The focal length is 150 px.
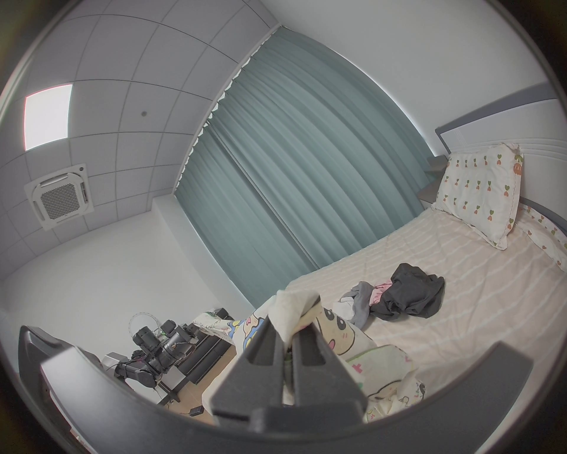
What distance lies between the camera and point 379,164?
1.188m

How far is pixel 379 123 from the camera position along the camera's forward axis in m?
1.082

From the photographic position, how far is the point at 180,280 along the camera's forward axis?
2.274m

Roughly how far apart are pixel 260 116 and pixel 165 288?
2890mm

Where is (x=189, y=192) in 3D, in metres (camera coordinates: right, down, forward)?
(-1.680, -0.610, 2.455)

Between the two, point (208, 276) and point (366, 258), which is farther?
point (208, 276)

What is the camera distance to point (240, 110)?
1.568 metres

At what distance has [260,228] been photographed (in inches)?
77.33

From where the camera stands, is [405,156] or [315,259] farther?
[315,259]

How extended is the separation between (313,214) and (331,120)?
37.60 inches

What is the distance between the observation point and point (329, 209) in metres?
1.520

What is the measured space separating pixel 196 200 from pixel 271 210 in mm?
1526

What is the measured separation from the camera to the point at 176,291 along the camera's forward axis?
214.2cm

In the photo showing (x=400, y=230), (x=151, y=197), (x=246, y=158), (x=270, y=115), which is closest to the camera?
(x=400, y=230)

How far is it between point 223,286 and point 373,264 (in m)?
2.437

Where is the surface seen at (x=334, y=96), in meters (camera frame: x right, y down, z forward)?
(0.495, -1.245, 1.147)

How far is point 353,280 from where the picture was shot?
944mm

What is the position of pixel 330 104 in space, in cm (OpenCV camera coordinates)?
(45.5, -116.7, 118.6)

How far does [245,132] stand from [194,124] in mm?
910

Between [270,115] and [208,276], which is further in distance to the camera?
[208,276]

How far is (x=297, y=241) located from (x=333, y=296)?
0.907 metres

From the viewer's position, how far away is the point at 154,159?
1.722 meters

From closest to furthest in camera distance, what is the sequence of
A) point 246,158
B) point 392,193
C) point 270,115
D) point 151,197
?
point 392,193, point 270,115, point 246,158, point 151,197
